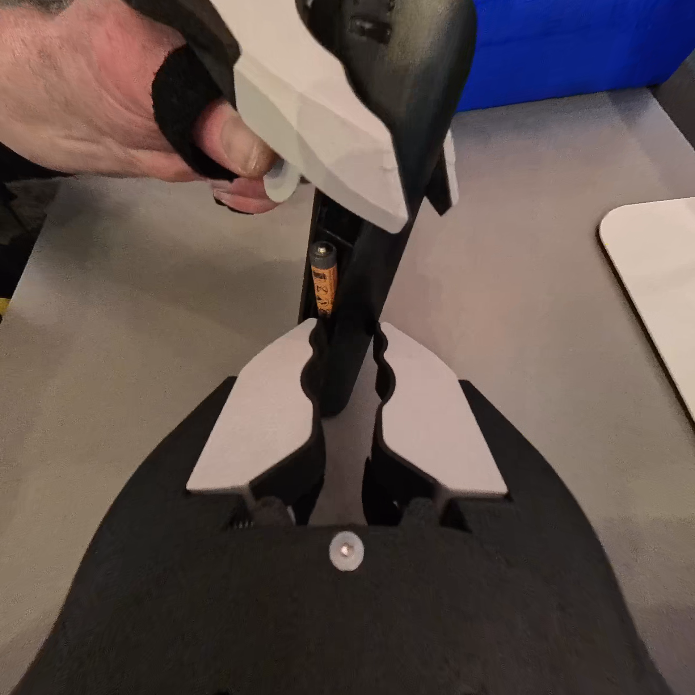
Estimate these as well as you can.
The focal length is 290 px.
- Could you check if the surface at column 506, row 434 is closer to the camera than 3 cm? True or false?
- False.
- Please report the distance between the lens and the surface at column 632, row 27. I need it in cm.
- 22.8 cm.
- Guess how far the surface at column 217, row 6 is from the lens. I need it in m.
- 0.070 m.
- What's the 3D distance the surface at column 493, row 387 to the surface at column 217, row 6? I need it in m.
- 0.198 m.
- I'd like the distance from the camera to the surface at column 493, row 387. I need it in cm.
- 18.3 cm.
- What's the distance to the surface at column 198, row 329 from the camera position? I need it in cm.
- 21.8 cm.
